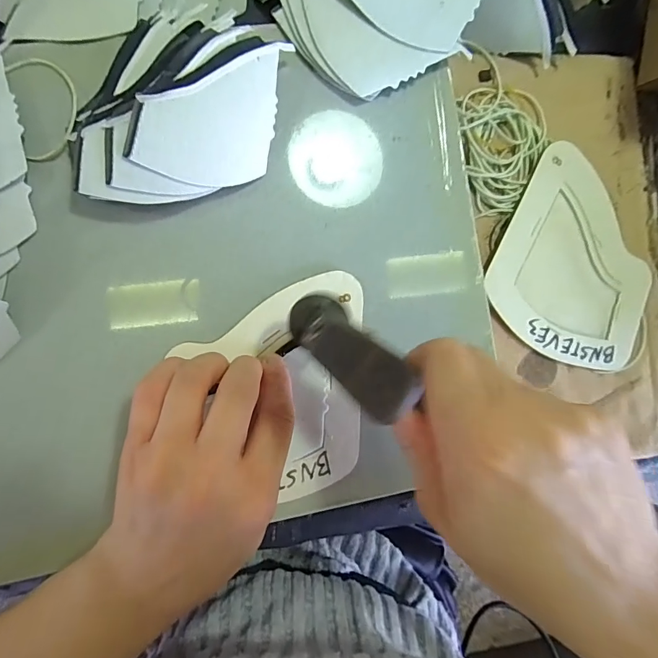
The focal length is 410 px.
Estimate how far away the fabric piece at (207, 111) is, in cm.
22.5
